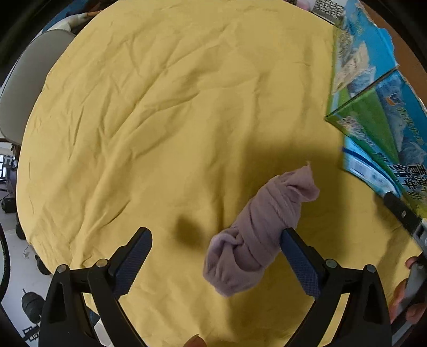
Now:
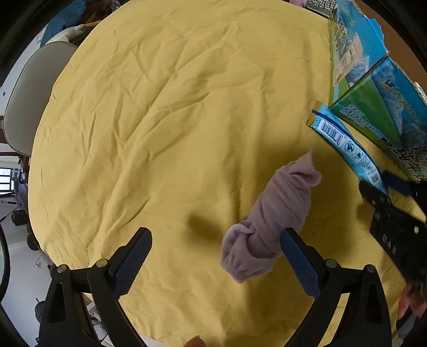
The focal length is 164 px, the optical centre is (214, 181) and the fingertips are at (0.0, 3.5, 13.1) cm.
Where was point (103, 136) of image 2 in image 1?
[88, 131]
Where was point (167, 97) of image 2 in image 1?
[155, 94]
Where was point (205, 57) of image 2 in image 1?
[199, 54]
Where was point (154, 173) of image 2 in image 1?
[136, 174]
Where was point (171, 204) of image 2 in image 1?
[152, 208]
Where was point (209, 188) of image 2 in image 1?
[191, 193]
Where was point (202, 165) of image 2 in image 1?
[186, 170]
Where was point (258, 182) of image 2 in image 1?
[244, 190]
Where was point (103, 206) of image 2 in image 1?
[85, 204]
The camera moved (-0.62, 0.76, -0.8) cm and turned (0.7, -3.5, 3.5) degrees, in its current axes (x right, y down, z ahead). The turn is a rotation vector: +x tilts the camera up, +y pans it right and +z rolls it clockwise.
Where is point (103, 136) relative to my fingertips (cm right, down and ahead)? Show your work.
Match in image 1: (88, 131)
Lens distortion: too large to triangulate
Depth ≈ 17.1 cm
Right of the camera ≈ -14.5 cm
Down from the camera ≈ -5.8 cm
From the fingertips = (right, down, depth) - fingertips = (-14.5, -5.8, 17.1) - (0.0, 3.5, 13.1) = (-14.5, -9.3, 4.0) cm
Would the fingertips close on that exact spot? no
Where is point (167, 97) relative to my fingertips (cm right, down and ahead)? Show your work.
Match in image 1: (155, 94)
Lens distortion: too large to triangulate
Depth ≈ 16.4 cm
Right of the camera ≈ -5.4 cm
Down from the camera ≈ -9.6 cm
From the fingertips = (right, down, depth) - fingertips = (-5.4, -9.6, 16.4) - (0.0, 3.5, 13.1) = (-5.4, -13.1, 3.3) cm
Would the fingertips close on that exact spot? no
